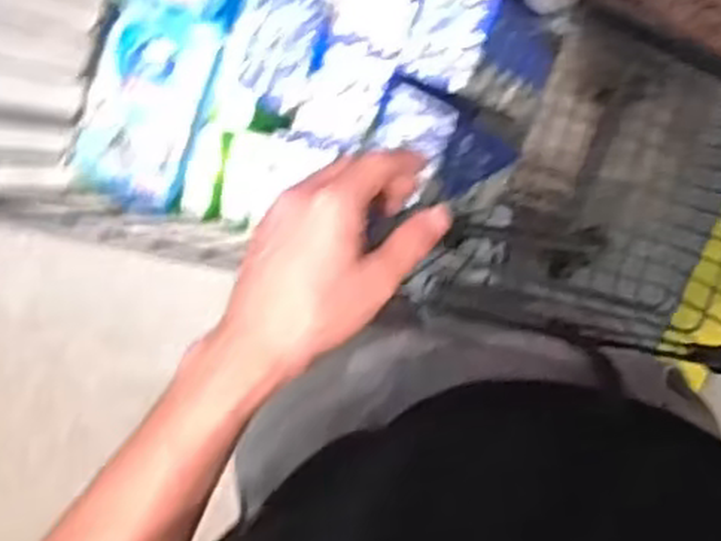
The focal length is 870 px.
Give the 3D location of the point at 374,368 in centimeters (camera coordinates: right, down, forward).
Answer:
(1.4, 7.1, 65.2)

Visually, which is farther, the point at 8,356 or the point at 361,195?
the point at 8,356

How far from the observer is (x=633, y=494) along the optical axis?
0.399m

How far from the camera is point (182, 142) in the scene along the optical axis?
70.4cm

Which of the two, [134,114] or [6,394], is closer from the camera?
[134,114]

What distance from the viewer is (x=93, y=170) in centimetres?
72.3

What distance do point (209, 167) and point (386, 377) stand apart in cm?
21.7

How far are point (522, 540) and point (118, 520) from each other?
0.173 metres

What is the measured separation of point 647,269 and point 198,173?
0.483m

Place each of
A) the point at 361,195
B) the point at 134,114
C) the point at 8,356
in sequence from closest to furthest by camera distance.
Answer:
the point at 361,195
the point at 134,114
the point at 8,356

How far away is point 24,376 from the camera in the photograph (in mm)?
1443

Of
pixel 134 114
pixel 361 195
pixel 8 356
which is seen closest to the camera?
pixel 361 195

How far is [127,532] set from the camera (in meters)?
0.401

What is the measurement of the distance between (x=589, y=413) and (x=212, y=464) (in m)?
0.208

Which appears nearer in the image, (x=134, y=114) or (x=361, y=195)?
(x=361, y=195)

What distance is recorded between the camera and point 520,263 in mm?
1252

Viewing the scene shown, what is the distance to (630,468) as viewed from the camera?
0.426 meters

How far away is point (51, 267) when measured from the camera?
4.638 ft

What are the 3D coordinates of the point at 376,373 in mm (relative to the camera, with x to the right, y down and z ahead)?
(15, 74, 648)

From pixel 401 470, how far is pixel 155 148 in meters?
0.363

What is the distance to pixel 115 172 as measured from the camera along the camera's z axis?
707 mm

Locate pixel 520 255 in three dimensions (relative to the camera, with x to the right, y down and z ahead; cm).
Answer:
(24.0, -2.3, 126.4)

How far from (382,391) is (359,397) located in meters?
0.016
